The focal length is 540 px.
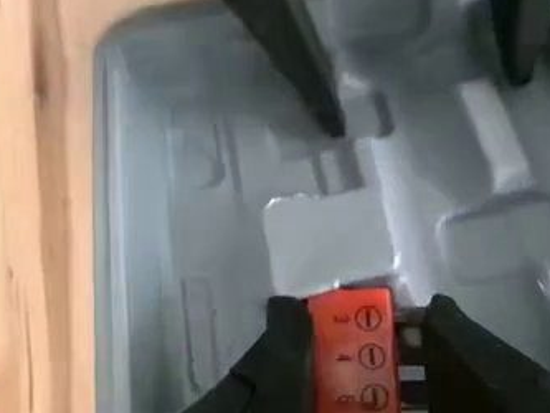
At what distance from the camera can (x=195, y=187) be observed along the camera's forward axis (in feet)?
0.525

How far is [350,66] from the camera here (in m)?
0.158

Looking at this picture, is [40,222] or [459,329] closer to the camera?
[459,329]

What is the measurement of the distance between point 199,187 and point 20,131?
5.6 cm

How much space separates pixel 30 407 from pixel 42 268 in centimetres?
3.9

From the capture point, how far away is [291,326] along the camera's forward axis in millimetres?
89

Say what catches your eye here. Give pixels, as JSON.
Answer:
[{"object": "red bit strip", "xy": [359, 385]}]

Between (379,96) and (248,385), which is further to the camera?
(379,96)

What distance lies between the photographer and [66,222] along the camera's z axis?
0.161 m

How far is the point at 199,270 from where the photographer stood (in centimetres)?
15.3

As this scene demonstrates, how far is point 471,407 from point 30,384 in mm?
126

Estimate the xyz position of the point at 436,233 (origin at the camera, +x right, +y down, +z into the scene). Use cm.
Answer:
(4.3, 0.7, 13.7)

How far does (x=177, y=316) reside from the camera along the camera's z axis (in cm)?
15.0

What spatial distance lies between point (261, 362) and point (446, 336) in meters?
0.031

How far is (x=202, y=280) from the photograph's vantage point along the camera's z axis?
0.498 ft

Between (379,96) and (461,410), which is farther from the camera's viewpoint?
(379,96)

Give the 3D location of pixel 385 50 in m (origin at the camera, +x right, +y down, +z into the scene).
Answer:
(0.033, -0.046, 0.159)

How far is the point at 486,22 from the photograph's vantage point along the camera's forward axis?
150 mm
